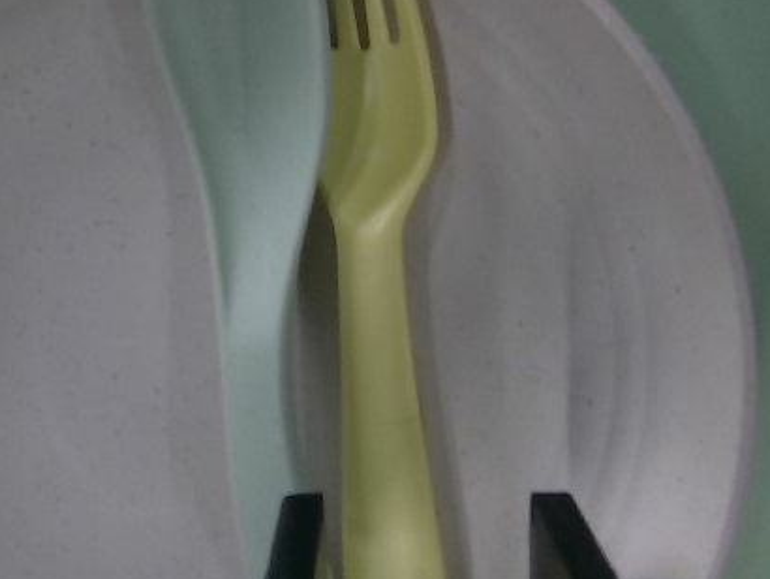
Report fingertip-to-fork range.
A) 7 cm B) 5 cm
A
